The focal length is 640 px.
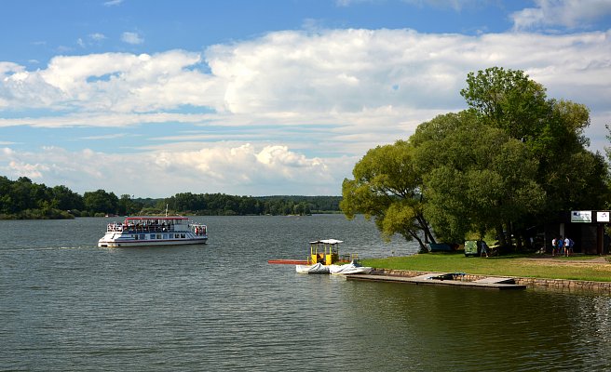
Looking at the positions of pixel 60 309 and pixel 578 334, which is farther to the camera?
pixel 60 309

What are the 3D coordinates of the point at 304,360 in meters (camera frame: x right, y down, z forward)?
(-0.06, 7.66, 28.25)

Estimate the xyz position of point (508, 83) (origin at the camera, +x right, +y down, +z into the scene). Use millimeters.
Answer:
(22263, -11311, 70812)

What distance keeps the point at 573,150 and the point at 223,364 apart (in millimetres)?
53906

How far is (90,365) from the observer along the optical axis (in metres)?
27.8

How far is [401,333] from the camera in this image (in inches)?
1315

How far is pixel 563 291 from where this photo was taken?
45062 millimetres

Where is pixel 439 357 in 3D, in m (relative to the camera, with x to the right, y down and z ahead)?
(5.92, 7.62, 28.56)

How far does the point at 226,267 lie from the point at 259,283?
17.1 metres

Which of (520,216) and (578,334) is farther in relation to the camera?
(520,216)

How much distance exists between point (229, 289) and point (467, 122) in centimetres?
3249

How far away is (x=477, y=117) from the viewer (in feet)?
235

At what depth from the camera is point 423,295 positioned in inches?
1775

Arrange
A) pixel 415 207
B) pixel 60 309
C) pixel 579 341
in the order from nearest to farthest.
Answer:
pixel 579 341, pixel 60 309, pixel 415 207

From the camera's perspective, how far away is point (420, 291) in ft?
154

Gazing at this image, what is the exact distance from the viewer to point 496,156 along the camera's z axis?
61.1 metres

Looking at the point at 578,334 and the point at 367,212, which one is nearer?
the point at 578,334

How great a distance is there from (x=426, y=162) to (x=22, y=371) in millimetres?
47372

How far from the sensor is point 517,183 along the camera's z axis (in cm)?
6069

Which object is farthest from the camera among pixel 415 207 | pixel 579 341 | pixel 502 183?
pixel 415 207

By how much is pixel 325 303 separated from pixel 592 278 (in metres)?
19.8

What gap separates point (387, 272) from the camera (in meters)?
55.7

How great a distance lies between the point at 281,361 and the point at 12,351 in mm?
13048
